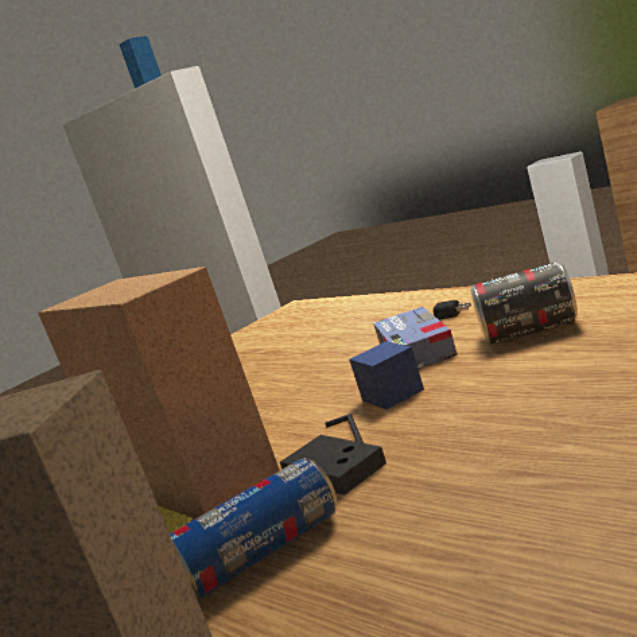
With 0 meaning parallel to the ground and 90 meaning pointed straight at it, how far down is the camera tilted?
14 degrees

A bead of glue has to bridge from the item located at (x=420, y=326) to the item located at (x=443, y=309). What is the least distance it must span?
3 cm

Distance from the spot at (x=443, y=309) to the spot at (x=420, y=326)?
12 cm

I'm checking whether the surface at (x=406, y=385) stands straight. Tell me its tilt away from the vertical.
0 degrees

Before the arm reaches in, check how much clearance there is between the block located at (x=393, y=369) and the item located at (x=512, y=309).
10 cm

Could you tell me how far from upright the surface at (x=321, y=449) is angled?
90 degrees

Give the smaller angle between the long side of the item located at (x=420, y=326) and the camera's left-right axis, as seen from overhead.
84 degrees

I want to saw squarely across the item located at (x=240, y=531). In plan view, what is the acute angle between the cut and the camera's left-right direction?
63 degrees

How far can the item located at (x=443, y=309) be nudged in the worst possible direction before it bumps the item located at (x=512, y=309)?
10 cm

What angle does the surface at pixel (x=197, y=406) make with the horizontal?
90 degrees

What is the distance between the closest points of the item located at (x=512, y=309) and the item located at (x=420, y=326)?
4 cm

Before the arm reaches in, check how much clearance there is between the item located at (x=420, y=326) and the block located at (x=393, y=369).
2 cm

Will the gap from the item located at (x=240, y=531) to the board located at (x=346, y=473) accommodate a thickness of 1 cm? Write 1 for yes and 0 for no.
1

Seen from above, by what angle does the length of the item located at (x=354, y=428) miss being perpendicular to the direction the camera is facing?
84 degrees

